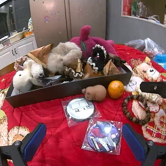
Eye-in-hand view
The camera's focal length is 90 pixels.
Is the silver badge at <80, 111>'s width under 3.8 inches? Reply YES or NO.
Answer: YES
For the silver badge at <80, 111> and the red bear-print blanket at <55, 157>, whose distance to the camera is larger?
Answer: It would be the silver badge.
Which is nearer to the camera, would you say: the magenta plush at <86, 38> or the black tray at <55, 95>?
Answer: The black tray is closest.
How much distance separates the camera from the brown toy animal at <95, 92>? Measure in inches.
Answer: The camera is 6.9 inches from the brown toy animal at <95, 92>.
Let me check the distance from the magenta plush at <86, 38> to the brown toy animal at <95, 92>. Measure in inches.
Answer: The distance is about 6.7 inches.
